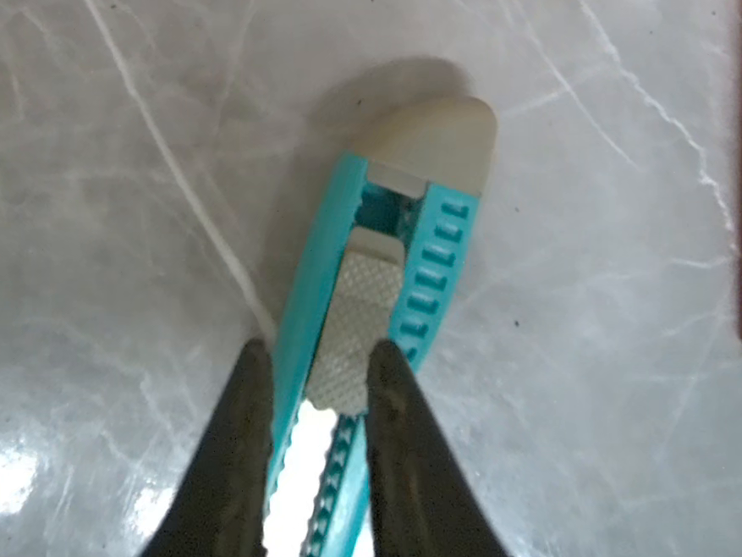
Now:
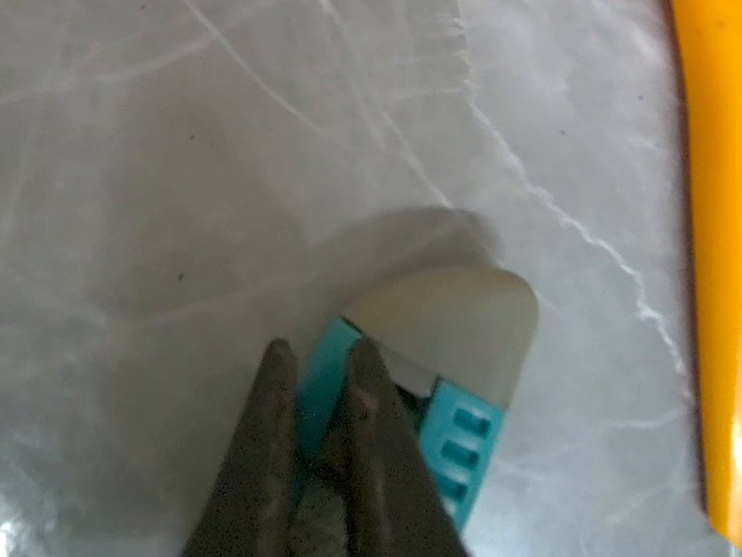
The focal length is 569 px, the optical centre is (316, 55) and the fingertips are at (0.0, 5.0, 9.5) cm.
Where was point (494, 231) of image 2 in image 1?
[593, 101]
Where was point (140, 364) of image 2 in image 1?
[326, 161]
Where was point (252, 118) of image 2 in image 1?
out of view
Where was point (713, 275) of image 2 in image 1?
out of view
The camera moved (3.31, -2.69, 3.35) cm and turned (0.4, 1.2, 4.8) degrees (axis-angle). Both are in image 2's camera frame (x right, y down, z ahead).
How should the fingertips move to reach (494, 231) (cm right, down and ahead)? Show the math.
Match in image 1: (593, 101)
Lens distortion: small
Without the rotation = (593, 101) rotated by (-0.4, -1.2, -4.8) degrees = (582, 82)
Shift in y = 82 - 231 = -149 px
Pixels from centre = 82 - 55 = 27 px
Depth = (focal length * move down - pixels from centre * move ahead) / shift = (569 * (-2.69) - 27 * 3.35) / (-149) = (-1530.61 - 90.45) / (-149) = -1621.06 / (-149) = 10.9 cm
Right of the camera ≈ 3.4 cm
Down from the camera ≈ 3.2 cm
Offset = (right, down, depth) - fingertips = (3.4, 3.2, 10.9) - (0.0, 5.0, 9.5) = (3.4, -1.8, 1.4) cm
Between the fingers? no
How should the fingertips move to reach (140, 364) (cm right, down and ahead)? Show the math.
Match in image 1: (326, 161)
Lens distortion: small
Without the rotation = (326, 161) rotated by (-0.4, -1.2, -4.8) degrees = (323, 164)
Shift in y = 164 - 364 = -200 px
Pixels from centre = 164 - 55 = 109 px
Depth = (focal length * move down - pixels from centre * move ahead) / shift = (569 * (-2.69) - 109 * 3.35) / (-200) = (-1530.61 - 365.15) / (-200) = -1895.76 / (-200) = 9.5 cm
Right of the camera ≈ -2.9 cm
Down from the camera ≈ 4.8 cm
Offset = (right, down, depth) - fingertips = (-2.9, 4.8, 9.5) - (0.0, 5.0, 9.5) = (-2.9, -0.2, 0.0) cm
Between the fingers? maybe
